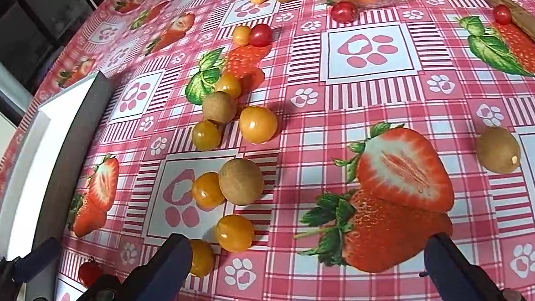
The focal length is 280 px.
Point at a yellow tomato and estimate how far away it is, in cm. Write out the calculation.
Location: (234, 231)
Edges: (214, 233), (254, 233)
Size in the image = 254 - 214 = 40 px
Real size: about 2.1 cm
Depth = focal length * real size / size in the image = 280 * 2.1 / 40 = 14.7 cm
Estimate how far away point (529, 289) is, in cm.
9.7
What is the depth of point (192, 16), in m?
0.340
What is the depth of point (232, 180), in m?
0.149
